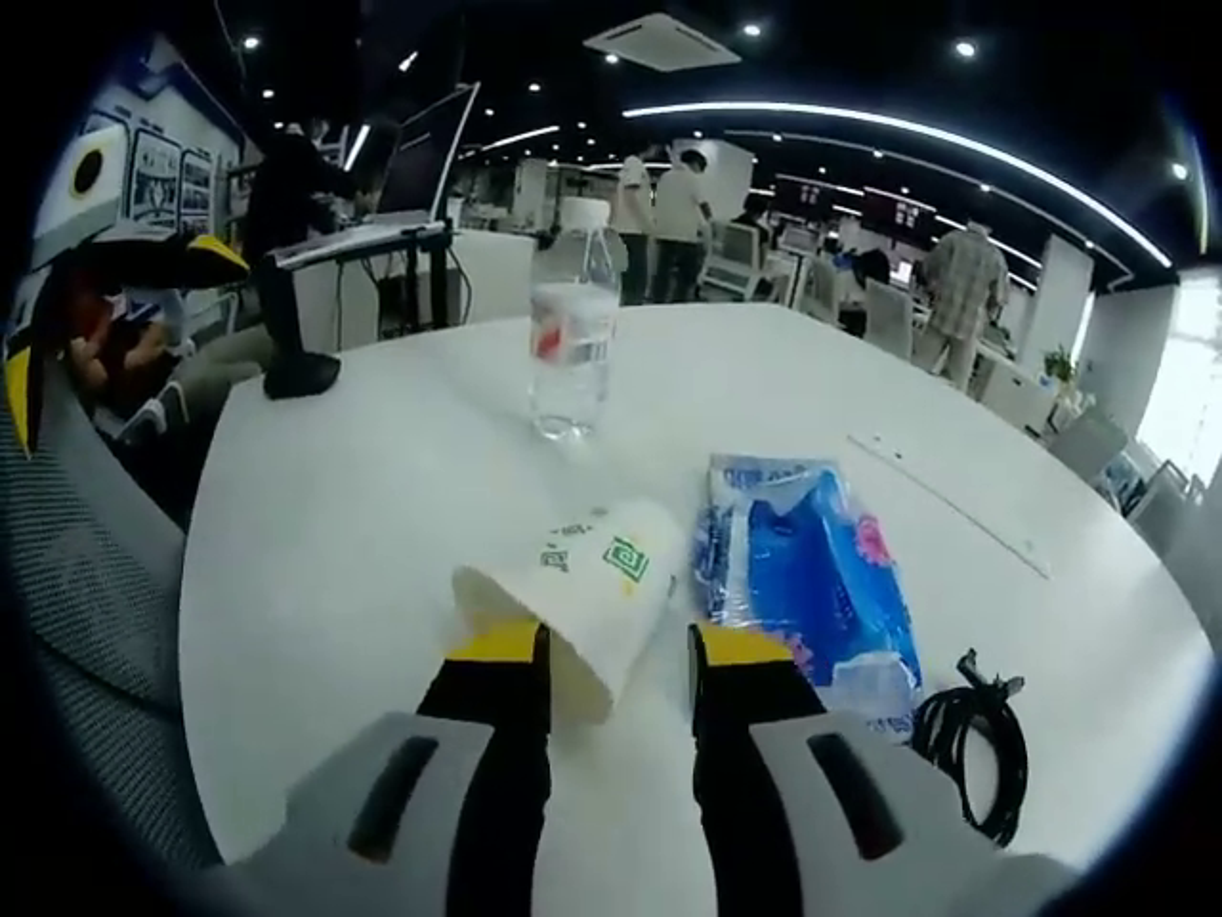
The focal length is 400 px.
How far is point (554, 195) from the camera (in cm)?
514.1
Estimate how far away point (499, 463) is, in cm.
27.5
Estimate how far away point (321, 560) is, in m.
0.176
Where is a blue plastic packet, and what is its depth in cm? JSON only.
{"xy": [795, 564], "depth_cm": 18.8}
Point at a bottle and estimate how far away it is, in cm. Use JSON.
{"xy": [575, 297], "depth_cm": 24.5}
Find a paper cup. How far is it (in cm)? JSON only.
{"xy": [600, 581], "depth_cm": 12.6}
